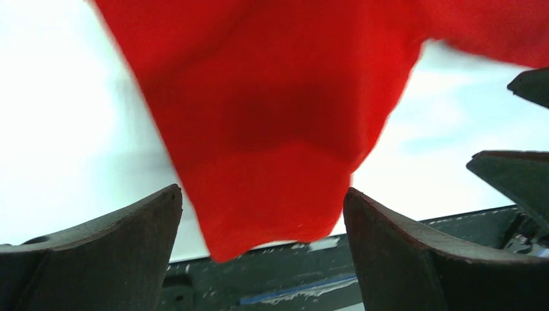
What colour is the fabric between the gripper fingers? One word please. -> Red
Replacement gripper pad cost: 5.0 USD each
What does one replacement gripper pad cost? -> 5.0 USD
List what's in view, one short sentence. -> A red cloth on a white surface, dark gripper fingers, and a blurry dark area with some clutter along the bottom.
Compute the depth of the spot @ (272, 97) in camera coordinates. Use m. Digits only. -> 0.162
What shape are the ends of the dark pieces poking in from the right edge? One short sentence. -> They taper to points.
Along the viewing direction, how far away is the point at (520, 230)? Use m. Digits only. -> 0.367
